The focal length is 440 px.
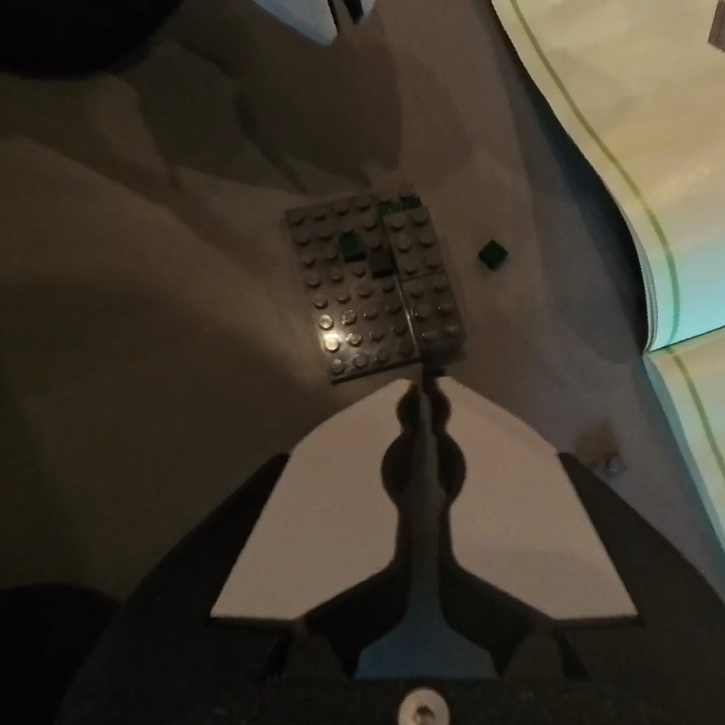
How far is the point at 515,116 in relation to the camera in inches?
6.96

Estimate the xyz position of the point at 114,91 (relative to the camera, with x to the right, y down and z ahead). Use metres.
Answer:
(-0.088, -0.098, 0.191)

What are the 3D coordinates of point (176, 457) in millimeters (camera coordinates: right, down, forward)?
(-60, 33, 153)

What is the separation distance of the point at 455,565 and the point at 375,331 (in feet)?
0.328

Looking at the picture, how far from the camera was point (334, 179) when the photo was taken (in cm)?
17.5

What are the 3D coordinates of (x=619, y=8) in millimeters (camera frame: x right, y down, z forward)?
(106, -141, 180)

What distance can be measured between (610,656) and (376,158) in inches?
6.81

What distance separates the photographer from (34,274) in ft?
0.570

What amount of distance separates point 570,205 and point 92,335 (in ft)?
0.586

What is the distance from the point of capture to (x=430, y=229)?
0.155 meters

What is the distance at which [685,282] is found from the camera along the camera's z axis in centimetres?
13.4

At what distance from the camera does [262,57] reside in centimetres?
19.1

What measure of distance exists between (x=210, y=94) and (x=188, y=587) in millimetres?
182

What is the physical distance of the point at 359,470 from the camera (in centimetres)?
9.0

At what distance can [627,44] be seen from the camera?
173 millimetres

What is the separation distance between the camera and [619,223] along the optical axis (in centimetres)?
16.2
